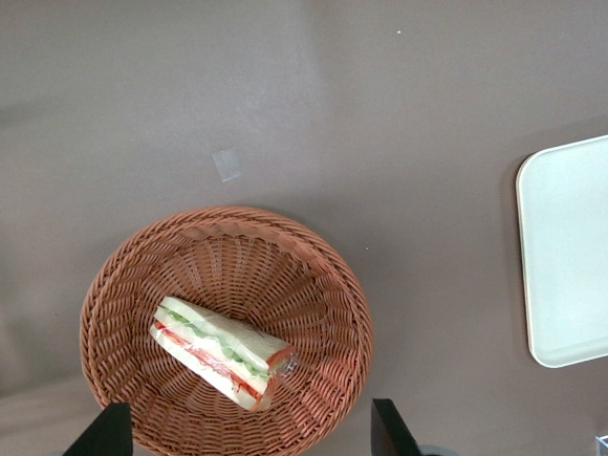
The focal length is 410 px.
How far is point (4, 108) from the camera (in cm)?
40.3
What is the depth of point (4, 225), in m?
0.429
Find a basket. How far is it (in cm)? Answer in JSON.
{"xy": [130, 304], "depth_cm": 44.0}
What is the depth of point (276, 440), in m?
0.460
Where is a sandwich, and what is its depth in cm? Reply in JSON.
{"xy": [221, 351], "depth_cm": 37.1}
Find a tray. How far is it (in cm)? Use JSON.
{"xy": [569, 253], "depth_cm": 46.7}
